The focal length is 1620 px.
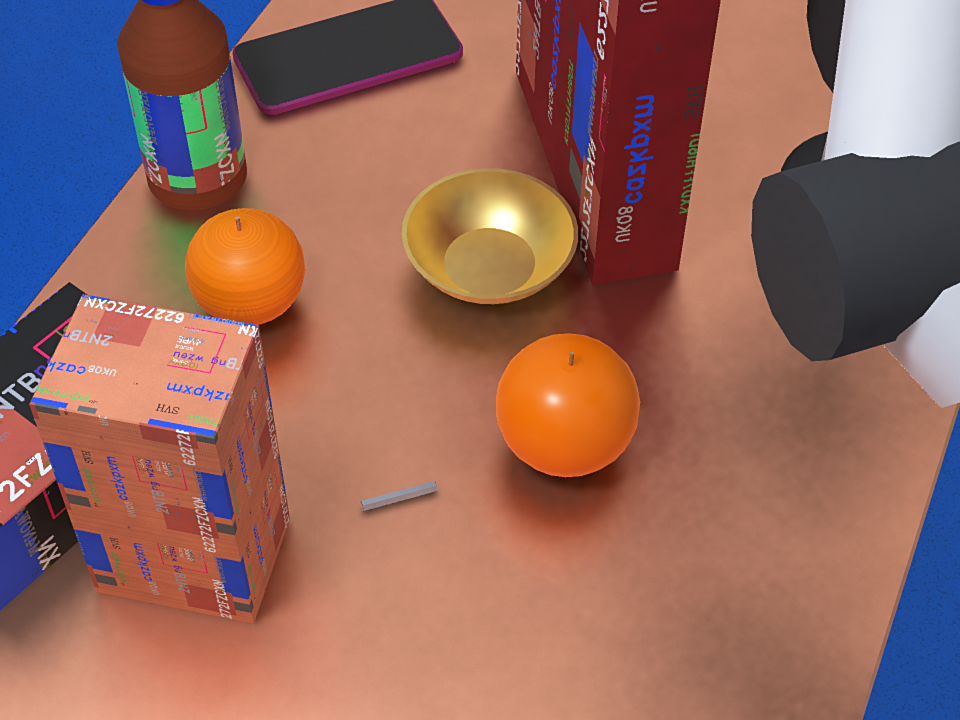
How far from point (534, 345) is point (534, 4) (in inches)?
10.13

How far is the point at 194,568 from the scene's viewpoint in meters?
0.825

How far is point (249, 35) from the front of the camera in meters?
1.151

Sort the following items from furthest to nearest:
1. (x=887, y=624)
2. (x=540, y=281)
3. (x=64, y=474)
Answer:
(x=540, y=281), (x=887, y=624), (x=64, y=474)

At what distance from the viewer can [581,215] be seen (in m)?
1.002

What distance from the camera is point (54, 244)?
6.545 ft

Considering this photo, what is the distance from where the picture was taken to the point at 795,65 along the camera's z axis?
3.723 feet

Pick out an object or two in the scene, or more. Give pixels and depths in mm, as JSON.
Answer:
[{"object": "box", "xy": [166, 455], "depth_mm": 745}]

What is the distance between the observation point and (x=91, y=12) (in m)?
2.265

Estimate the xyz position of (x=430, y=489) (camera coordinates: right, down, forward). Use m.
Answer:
(-0.028, 0.073, 0.908)

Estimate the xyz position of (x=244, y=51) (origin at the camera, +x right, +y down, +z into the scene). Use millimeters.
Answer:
(-164, -215, 1128)

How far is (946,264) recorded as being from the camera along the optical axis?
683 mm

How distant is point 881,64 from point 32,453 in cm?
47.1

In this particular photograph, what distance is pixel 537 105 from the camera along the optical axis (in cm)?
107.5

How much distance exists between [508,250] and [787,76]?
0.848 feet

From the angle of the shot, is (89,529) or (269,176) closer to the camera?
(89,529)

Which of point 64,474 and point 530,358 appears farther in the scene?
point 530,358

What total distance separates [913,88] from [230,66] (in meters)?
0.452
